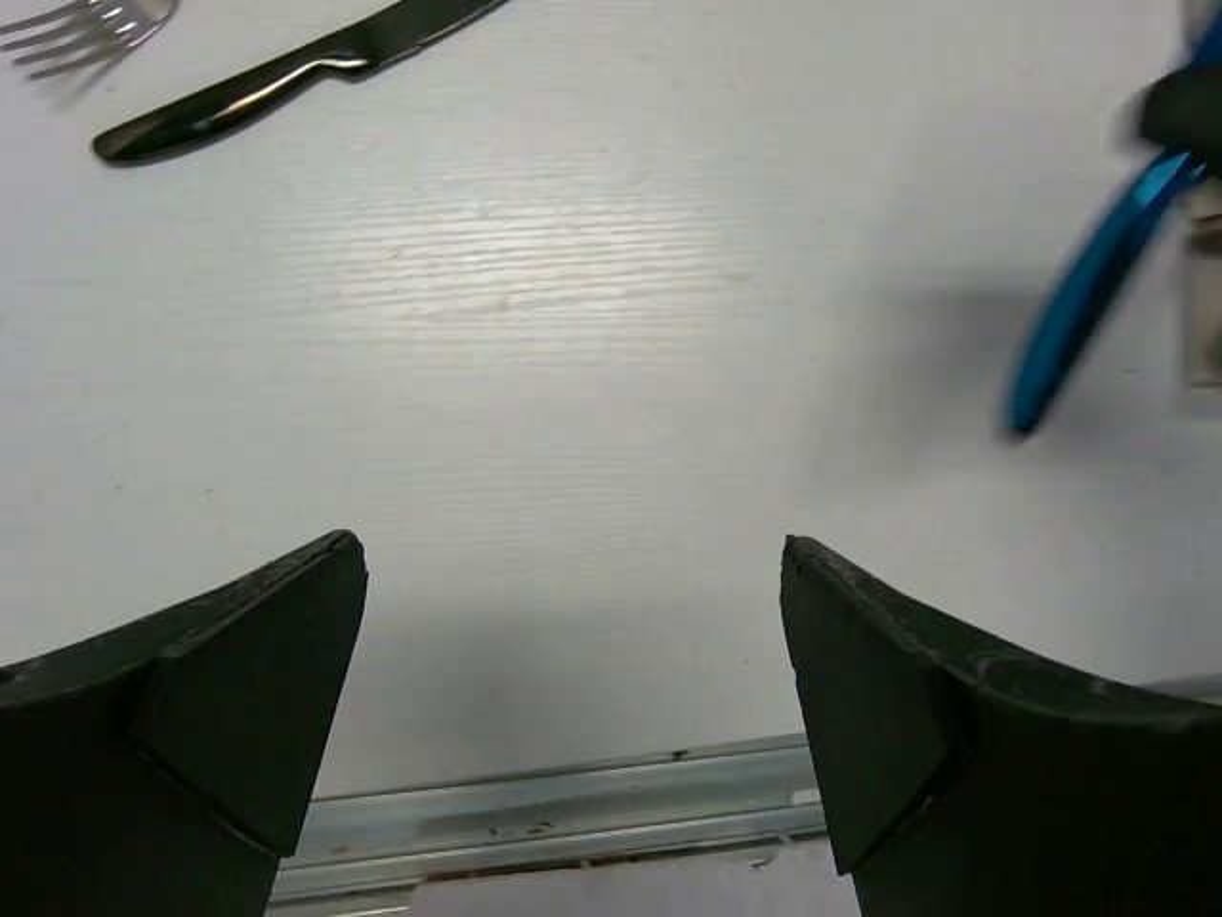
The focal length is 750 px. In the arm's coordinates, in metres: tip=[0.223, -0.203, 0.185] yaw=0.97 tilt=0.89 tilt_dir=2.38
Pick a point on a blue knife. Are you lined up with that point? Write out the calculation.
Blue knife: pixel (1093, 281)
Where the gripper would land if lowered vertically: (509, 498)
Gap right in the picture ≈ 0.154 m
Gap up in the picture ≈ 0.068 m
Picture right, in the arm's axes = (cos(yaw), sin(yaw)) = (cos(0.97), sin(0.97)) = (0.565, 0.825)
Picture up, in the arm's axes = (-sin(yaw), cos(yaw)) = (-0.825, 0.565)
Move = gap right × picture right + gap up × picture up = 0.154 × (0.565, 0.825) + 0.068 × (-0.825, 0.565) = (0.031, 0.165) m
Target = tip + move = (0.223, -0.203) + (0.031, 0.165) = (0.254, -0.038) m
Length of the move = √(0.031² + 0.165²) = 0.168 m
Lined up (within 0.02 m)? 0.168 ≥ 0.02, so no
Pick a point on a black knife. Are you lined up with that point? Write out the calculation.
Black knife: pixel (396, 33)
Where the gripper would land if lowered vertically: (509, 498)
Gap right in the picture ≈ -0.048 m
Gap up in the picture ≈ 0.192 m
Picture right, in the arm's axes = (cos(yaw), sin(yaw)) = (cos(0.97), sin(0.97)) = (0.565, 0.825)
Picture up, in the arm's axes = (-sin(yaw), cos(yaw)) = (-0.825, 0.565)
Move = gap right × picture right + gap up × picture up = -0.048 × (0.565, 0.825) + 0.192 × (-0.825, 0.565) = (-0.186, 0.069) m
Target = tip + move = (0.223, -0.203) + (-0.186, 0.069) = (0.037, -0.134) m
Length of the move = √((-0.186)² + 0.069²) = 0.198 m
Lined up (within 0.02 m)? 0.198 ≥ 0.02, so no
